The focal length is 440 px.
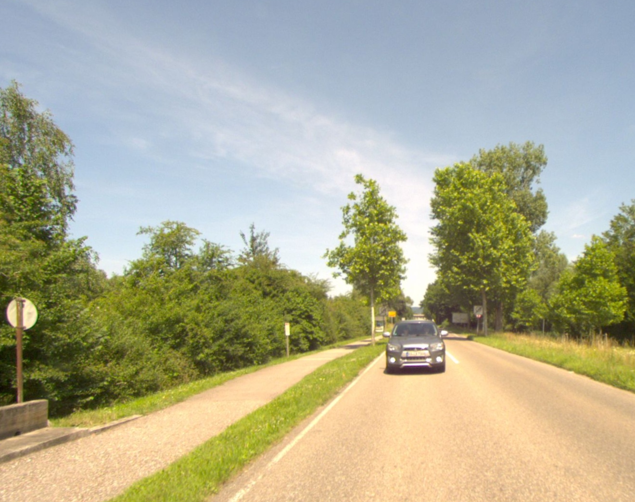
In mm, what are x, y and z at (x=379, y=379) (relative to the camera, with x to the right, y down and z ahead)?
(1825, 3678, 12359)

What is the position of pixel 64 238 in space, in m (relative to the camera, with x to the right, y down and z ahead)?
(-6.51, -0.20, 14.01)

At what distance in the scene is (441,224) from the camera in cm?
3460

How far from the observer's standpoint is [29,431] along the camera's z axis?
686cm

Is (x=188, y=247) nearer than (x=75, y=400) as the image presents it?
No

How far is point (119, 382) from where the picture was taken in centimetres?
1202

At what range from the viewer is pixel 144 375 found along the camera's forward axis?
1285cm

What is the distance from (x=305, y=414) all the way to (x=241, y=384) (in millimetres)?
6423

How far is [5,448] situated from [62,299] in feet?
11.8

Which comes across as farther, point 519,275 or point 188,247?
point 519,275

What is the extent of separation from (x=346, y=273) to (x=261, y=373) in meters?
13.3

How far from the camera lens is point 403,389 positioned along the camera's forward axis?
1031cm

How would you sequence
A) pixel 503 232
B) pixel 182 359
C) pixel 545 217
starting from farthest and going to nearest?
pixel 545 217, pixel 503 232, pixel 182 359

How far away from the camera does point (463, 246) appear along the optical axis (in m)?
35.0

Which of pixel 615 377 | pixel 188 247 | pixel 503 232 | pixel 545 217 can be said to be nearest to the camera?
pixel 615 377

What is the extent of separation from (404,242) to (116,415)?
21.1 metres

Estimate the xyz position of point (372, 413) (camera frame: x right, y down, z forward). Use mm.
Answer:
(1018, 2948, 7698)

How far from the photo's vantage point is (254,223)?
32.0 m

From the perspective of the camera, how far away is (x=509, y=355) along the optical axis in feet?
62.1

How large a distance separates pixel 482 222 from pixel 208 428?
3045 cm

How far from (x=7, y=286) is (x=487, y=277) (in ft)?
101

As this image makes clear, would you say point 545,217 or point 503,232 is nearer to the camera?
point 503,232

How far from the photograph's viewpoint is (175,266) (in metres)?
19.5
